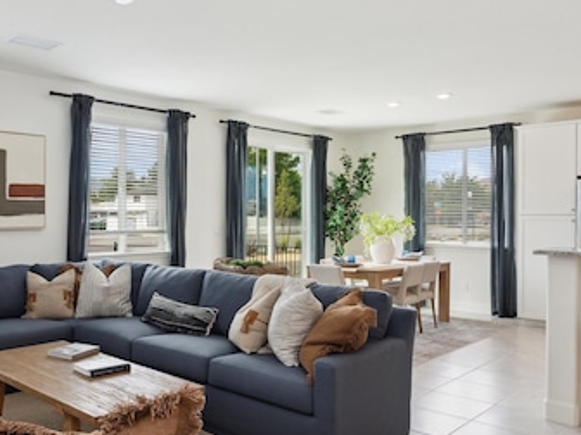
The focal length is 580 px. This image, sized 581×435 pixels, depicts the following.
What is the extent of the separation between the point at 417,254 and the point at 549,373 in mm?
3822

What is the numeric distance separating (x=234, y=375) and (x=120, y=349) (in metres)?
1.10

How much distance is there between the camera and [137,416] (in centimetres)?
106

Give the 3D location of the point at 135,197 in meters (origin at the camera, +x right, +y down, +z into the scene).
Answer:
(-1.67, -0.22, 6.11)

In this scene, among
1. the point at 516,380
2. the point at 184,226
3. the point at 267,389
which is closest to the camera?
the point at 267,389

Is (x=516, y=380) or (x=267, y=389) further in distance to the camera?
(x=516, y=380)

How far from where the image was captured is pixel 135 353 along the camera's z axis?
151 inches

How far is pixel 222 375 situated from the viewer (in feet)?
10.9

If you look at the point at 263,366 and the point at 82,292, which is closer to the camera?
the point at 263,366

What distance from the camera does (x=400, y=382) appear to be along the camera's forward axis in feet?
11.4

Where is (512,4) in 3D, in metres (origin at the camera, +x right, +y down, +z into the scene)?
(1.33, -1.31, 3.90)

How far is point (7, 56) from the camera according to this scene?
4497mm

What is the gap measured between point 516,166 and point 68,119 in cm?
550

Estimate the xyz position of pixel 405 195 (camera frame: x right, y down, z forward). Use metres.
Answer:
(1.57, -0.30, 8.72)

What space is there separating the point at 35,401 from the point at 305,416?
6.41ft

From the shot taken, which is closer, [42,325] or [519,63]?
[42,325]

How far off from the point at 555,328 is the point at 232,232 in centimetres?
394

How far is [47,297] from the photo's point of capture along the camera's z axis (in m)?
4.40

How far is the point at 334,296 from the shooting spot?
3.57 meters

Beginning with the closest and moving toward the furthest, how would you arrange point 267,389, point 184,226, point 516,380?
1. point 267,389
2. point 516,380
3. point 184,226

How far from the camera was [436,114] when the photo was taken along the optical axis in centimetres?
792

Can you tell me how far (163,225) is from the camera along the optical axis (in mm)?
6390

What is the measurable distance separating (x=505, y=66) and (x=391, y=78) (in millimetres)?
951
